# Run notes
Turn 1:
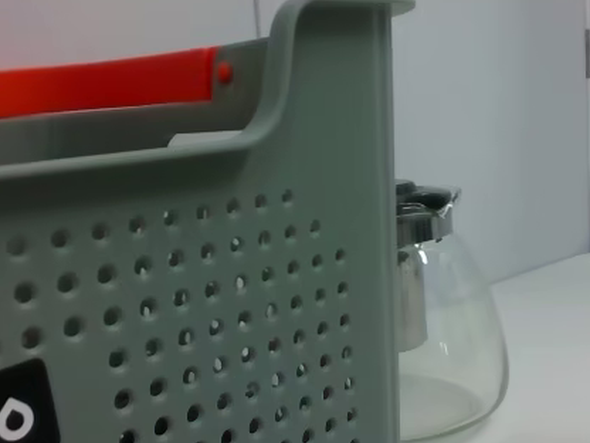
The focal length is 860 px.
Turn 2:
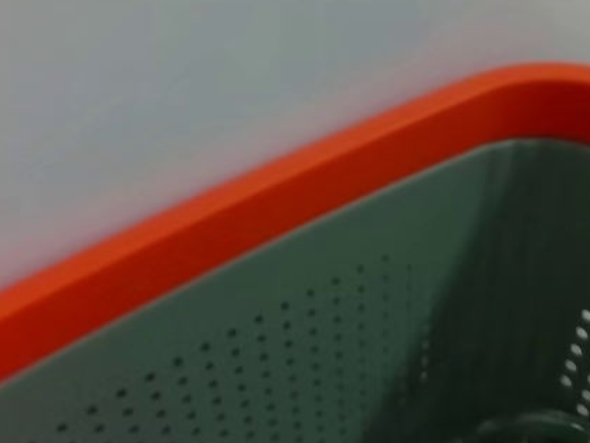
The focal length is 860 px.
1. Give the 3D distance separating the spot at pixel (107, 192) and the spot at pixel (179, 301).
4.2 centimetres.
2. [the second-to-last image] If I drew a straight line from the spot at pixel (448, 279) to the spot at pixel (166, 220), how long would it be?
23.4 centimetres.
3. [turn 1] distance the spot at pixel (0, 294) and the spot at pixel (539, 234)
66.2 centimetres.
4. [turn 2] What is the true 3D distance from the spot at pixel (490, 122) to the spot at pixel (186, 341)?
12.5 centimetres.
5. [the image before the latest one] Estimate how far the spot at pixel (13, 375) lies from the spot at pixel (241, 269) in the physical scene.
6.9 centimetres.
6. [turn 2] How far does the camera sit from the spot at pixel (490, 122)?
29.5 centimetres.
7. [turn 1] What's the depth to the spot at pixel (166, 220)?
21.9 centimetres.
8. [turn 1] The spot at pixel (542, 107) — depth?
77.3 centimetres.
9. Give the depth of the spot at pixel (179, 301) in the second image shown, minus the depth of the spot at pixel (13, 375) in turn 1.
7.5 centimetres.
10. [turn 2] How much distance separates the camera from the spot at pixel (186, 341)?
27.2 centimetres.
